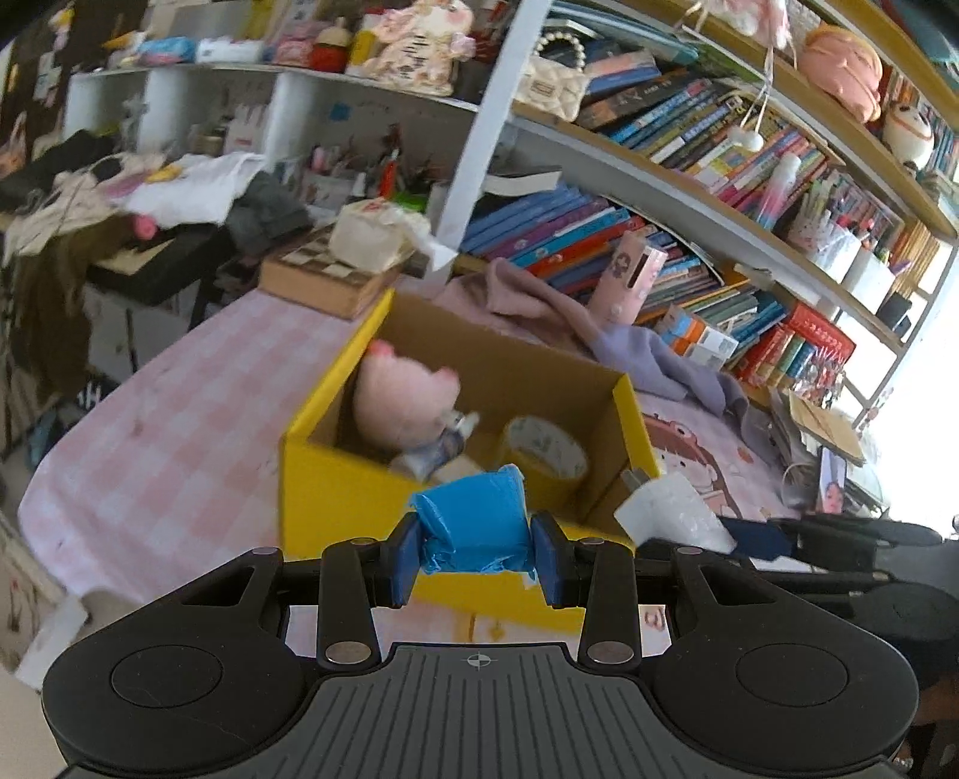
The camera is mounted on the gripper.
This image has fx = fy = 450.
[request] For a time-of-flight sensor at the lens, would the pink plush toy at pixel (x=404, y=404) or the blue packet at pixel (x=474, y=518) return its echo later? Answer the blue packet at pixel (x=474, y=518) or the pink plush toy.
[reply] The pink plush toy
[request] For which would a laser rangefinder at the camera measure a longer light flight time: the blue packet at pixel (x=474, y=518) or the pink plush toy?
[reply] The pink plush toy
